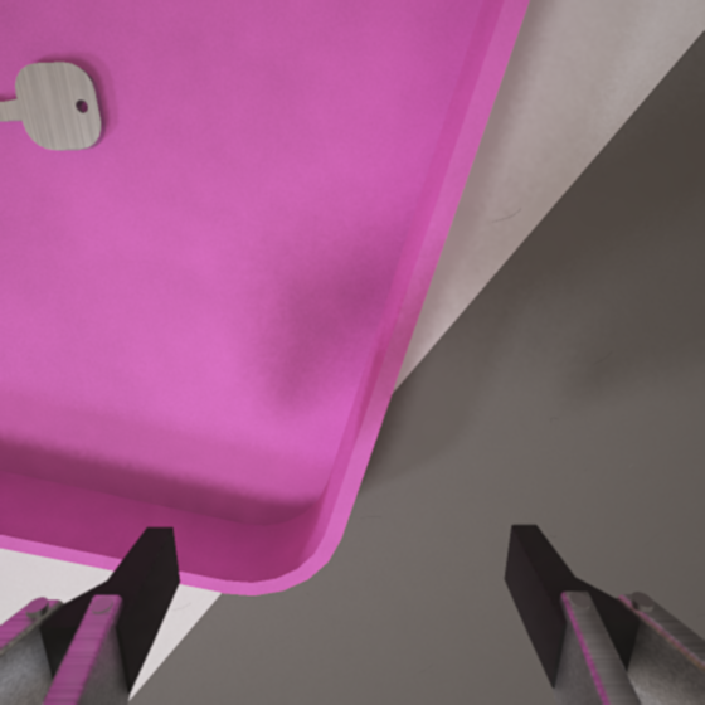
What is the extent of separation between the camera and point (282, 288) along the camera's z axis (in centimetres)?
17.6

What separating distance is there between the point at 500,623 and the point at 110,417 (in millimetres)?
216

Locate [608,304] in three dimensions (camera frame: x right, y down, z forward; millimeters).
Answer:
(103, -19, 185)

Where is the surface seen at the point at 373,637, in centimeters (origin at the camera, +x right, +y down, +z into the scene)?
(1.1, 14.8, 23.9)

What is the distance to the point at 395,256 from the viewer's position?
0.567 feet

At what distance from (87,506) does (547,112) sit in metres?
0.235

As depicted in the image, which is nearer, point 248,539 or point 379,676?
point 248,539

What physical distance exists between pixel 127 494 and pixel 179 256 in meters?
0.109

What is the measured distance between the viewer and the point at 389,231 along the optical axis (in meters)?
0.170

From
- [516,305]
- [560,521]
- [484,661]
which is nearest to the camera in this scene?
[516,305]

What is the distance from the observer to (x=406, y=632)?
23.9 cm

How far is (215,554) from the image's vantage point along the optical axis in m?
0.189

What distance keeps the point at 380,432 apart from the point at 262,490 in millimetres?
59

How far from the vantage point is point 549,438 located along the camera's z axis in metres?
0.204

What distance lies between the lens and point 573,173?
16.8 centimetres

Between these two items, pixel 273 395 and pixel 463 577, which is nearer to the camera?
pixel 273 395

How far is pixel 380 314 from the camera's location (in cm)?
18.0
